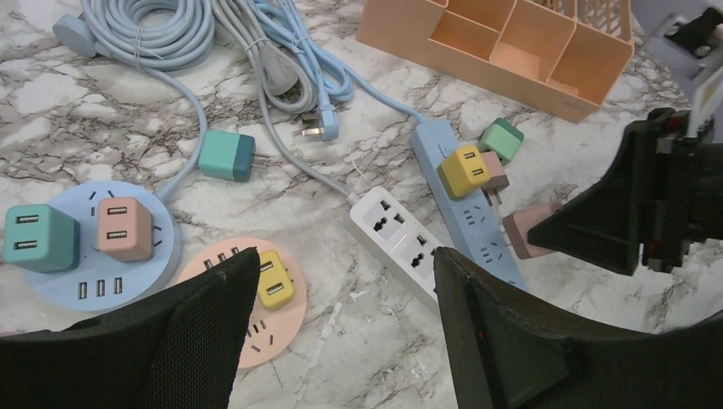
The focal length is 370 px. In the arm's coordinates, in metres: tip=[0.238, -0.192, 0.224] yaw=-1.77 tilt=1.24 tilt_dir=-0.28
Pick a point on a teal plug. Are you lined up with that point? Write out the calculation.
Teal plug: at (41, 249)
Where the gripper would land, going straight down: (304, 303)
Gap right in the image: about -0.180 m
Gap up in the image: about 0.026 m
Image right, in the arm's axes = (cos(yaw), sin(yaw)) = (cos(-1.77), sin(-1.77)) = (-0.198, -0.980)
Image up, in the arm's axes = (-sin(yaw), cos(yaw)) = (0.980, -0.198)
Move = gap right * image right + gap up * image up = -0.180 * (-0.198, -0.980) + 0.026 * (0.980, -0.198) = (0.061, 0.171) m
Target = tip + move = (0.238, -0.192) + (0.061, 0.171) = (0.299, -0.021) m
Length of the move = sqrt(0.061^2 + 0.171^2) = 0.182 m
Lined up (within 0.02 m)? 0.182 >= 0.02, so no
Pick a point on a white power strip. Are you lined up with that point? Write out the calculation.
White power strip: at (384, 227)
Where the gripper would land, going straight down: (304, 303)
Gap right in the image: about 0.073 m
Gap up in the image: about 0.071 m
Image right, in the arm's axes = (cos(yaw), sin(yaw)) = (cos(-1.77), sin(-1.77)) = (-0.198, -0.980)
Image up, in the arm's axes = (-sin(yaw), cos(yaw)) = (0.980, -0.198)
Move = gap right * image right + gap up * image up = 0.073 * (-0.198, -0.980) + 0.071 * (0.980, -0.198) = (0.055, -0.086) m
Target = tip + move = (0.238, -0.192) + (0.055, -0.086) = (0.293, -0.278) m
Length of the move = sqrt(0.055^2 + (-0.086)^2) = 0.102 m
Lined up (within 0.02 m)? 0.102 >= 0.02, so no
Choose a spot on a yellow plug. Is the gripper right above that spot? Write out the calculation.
Yellow plug: at (463, 170)
Where the gripper would land, going straight down: (304, 303)
Gap right in the image: about 0.140 m
Gap up in the image: about 0.120 m
Image right, in the arm's axes = (cos(yaw), sin(yaw)) = (cos(-1.77), sin(-1.77)) = (-0.198, -0.980)
Image up, in the arm's axes = (-sin(yaw), cos(yaw)) = (0.980, -0.198)
Move = gap right * image right + gap up * image up = 0.140 * (-0.198, -0.980) + 0.120 * (0.980, -0.198) = (0.090, -0.161) m
Target = tip + move = (0.238, -0.192) + (0.090, -0.161) = (0.328, -0.353) m
Length of the move = sqrt(0.090^2 + (-0.161)^2) = 0.184 m
Lined up (within 0.02 m)? 0.184 >= 0.02, so no
